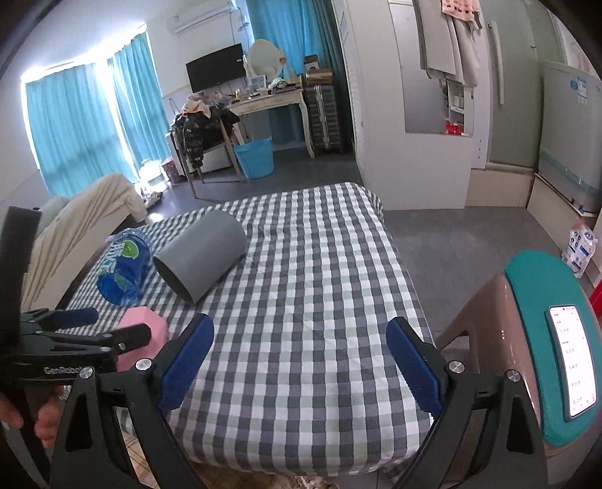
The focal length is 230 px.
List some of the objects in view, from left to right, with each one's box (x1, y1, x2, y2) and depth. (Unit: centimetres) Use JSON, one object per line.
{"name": "blue plastic bottle", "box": [97, 229, 152, 306], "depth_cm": 24.2}
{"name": "gray cylinder", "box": [153, 210, 248, 305], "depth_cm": 21.4}
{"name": "black television", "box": [186, 44, 246, 93], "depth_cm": 185.0}
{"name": "blue trash bin", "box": [234, 137, 274, 179], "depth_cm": 182.4}
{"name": "gray suitcase", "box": [304, 85, 343, 152], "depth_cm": 176.1}

